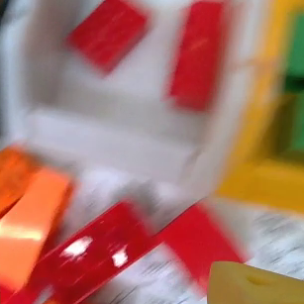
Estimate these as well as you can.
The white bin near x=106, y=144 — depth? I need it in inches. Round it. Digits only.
8
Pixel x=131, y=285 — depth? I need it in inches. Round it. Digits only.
9
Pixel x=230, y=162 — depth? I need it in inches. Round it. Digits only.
8
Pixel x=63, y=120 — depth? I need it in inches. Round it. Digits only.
8
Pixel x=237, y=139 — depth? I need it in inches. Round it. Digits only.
8
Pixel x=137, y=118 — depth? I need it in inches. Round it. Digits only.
10
